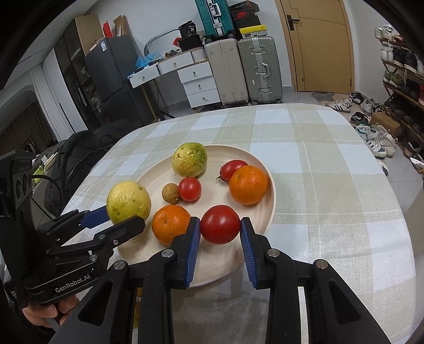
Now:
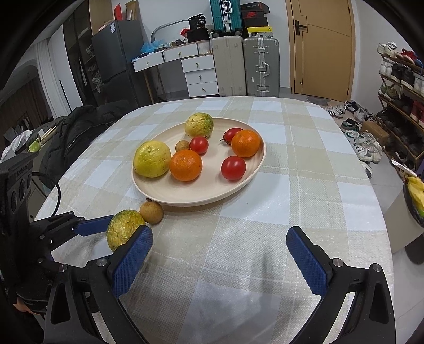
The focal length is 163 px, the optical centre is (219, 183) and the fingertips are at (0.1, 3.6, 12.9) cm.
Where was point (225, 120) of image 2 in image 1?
[221, 147]
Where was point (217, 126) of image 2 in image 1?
[213, 156]
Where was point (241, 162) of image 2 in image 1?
[236, 218]
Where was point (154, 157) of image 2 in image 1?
[129, 210]
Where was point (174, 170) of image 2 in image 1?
[158, 236]
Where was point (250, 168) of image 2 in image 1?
[257, 220]
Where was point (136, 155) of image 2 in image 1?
[109, 206]
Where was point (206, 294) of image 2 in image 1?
out of view
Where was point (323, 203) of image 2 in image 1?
[349, 261]
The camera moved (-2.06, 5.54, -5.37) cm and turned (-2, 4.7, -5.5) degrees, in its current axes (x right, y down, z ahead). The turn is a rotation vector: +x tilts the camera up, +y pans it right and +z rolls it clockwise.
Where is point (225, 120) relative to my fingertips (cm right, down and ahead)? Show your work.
Match in image 1: (221, 147)
Lens distortion: too large to triangulate
Depth by eye ≈ 28.2 cm
Right of the camera ≈ 1.0 cm
Down from the camera ≈ -11.6 cm
From the fingertips = (right, down, depth) - fingertips = (1.0, -11.6, 28.2) - (0.1, 3.6, 12.9) = (0.9, -15.2, 15.3) cm
Between the fingers? no
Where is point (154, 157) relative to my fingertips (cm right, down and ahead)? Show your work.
Match in image 1: (129, 210)
Lens distortion: too large to triangulate
Depth by eye ≈ 19.6 cm
Right of the camera ≈ -8.5 cm
Down from the camera ≈ -3.4 cm
From the fingertips = (right, down, depth) - fingertips = (-8.5, -3.4, 19.6) - (0.1, 3.6, 12.9) = (-8.6, -7.0, 6.7) cm
Between the fingers? no
